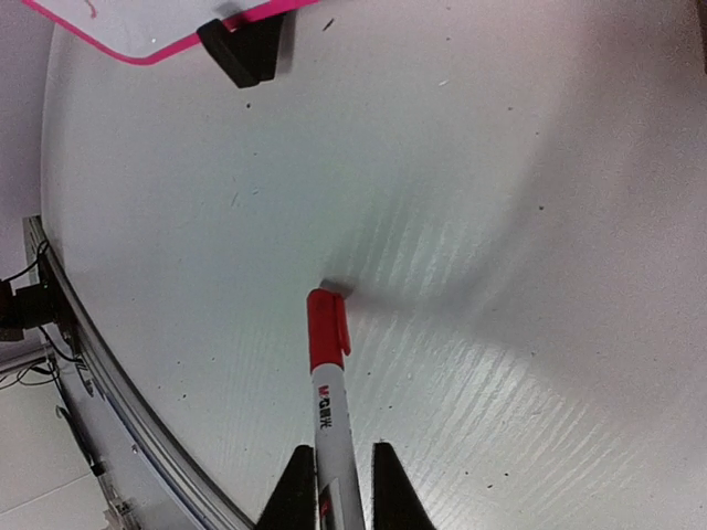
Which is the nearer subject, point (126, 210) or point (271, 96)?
point (271, 96)

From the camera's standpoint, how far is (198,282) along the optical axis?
0.218 m

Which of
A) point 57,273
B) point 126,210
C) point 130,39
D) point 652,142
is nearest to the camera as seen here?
point 652,142

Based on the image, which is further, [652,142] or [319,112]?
[319,112]

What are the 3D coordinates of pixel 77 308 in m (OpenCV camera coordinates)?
(-0.359, 0.057, 0.422)

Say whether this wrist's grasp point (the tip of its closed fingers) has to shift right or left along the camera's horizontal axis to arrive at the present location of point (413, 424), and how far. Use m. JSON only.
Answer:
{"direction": "right", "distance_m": 0.025}

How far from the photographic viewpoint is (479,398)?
0.409 ft

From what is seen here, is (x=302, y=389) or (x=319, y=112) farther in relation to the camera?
(x=302, y=389)

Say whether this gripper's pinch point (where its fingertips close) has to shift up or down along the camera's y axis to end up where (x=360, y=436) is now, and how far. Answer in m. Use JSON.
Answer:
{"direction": "down", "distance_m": 0.027}

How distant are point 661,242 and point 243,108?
0.571 ft

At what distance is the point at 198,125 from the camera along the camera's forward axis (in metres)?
0.190

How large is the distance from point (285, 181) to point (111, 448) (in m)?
0.643

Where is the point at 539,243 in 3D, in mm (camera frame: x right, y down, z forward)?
(57, -7, 103)

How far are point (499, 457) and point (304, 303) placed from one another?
0.340 ft

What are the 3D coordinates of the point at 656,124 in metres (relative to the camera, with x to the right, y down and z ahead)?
(0.084, -0.038, 0.075)

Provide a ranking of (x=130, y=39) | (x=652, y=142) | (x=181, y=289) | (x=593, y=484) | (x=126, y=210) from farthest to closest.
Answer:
(x=126, y=210) → (x=181, y=289) → (x=130, y=39) → (x=593, y=484) → (x=652, y=142)

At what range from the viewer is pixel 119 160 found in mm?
263

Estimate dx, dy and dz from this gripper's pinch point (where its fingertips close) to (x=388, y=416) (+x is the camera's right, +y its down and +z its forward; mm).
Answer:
(15, 12, 57)

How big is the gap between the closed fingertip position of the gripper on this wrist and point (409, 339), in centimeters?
5.4

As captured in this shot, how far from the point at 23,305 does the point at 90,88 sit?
0.328 metres

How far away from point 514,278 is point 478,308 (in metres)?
0.016

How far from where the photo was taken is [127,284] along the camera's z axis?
0.970ft

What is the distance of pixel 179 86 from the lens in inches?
7.72

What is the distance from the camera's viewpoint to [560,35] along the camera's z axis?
0.277 feet

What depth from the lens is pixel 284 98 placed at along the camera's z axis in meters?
0.150

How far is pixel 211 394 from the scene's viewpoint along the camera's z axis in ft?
0.792

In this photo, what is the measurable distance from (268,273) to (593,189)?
0.139m
